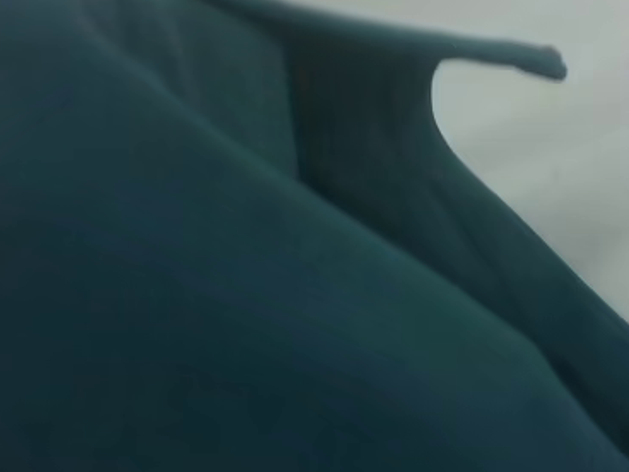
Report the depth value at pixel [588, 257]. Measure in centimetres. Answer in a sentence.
From the viewpoint of this photo, pixel [588, 257] is 31.6 centimetres away.
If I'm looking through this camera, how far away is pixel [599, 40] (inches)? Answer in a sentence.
Pixel [599, 40] appears at a camera distance of 16.4 inches.
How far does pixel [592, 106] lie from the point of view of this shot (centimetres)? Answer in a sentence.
In this image, the depth of pixel [592, 106] is roughly 38.0 centimetres.
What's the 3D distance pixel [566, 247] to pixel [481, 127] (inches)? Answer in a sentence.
Going straight from pixel [566, 247] to pixel [481, 127] covers 3.6 inches.
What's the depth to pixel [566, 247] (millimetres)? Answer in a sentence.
In this image, the depth of pixel [566, 247] is roughly 324 millimetres.
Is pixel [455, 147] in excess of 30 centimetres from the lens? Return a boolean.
true
